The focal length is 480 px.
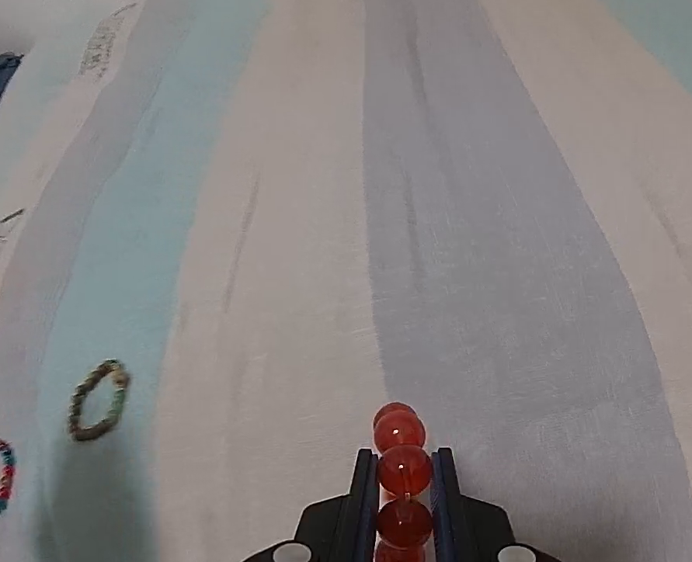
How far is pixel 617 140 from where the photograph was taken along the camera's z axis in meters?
0.306

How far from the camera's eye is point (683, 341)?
211 millimetres

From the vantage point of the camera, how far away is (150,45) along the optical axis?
2.336 feet

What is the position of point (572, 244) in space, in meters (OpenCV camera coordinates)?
(0.135, -0.025, 0.267)

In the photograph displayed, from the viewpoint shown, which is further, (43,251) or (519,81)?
(43,251)

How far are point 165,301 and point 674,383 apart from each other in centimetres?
33.6

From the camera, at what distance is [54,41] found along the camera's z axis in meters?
0.930

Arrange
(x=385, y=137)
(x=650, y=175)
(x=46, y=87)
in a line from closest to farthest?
(x=650, y=175), (x=385, y=137), (x=46, y=87)

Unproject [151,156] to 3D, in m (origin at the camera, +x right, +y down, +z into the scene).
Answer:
(-0.212, -0.140, 0.481)

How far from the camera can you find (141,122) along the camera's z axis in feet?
1.788

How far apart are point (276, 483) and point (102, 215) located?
13.72 inches

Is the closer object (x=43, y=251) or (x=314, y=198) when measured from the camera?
(x=314, y=198)

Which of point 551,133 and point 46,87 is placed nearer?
point 551,133

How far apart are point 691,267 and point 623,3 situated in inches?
15.90

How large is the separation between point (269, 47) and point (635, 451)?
0.572 meters

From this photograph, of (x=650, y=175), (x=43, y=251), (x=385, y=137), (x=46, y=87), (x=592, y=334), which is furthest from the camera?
(x=46, y=87)

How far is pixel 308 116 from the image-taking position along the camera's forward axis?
1.398 ft

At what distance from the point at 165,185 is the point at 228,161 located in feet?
0.230

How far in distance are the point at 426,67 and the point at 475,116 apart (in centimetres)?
9.9

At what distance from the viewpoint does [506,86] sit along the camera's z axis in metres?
0.377

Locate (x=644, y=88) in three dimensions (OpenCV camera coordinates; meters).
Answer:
(0.249, -0.180, 0.335)

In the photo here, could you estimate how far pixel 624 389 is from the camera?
20.9cm

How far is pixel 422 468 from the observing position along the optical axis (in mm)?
109
